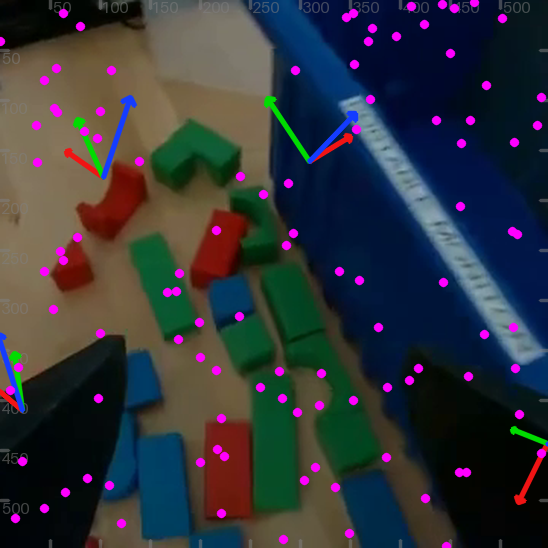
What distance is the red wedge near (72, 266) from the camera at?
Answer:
approx. 38.7 cm
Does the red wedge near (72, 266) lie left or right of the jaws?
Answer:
left
